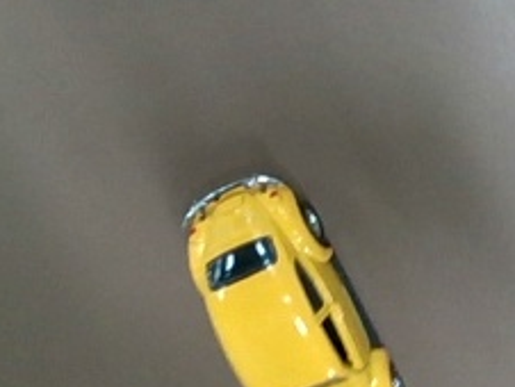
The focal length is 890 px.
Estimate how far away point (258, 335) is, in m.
0.287
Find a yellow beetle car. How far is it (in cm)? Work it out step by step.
Location: (306, 353)
Endpoints: (225, 354), (351, 290)
Size in the image = √((351 - 225)² + (354 - 290)²) = 141 px
True size ≈ 4.9 cm
Depth = focal length · true size / size in the image = 890 · 4.9 / 141 = 30.9 cm
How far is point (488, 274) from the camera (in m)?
0.313
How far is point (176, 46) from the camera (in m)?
0.308
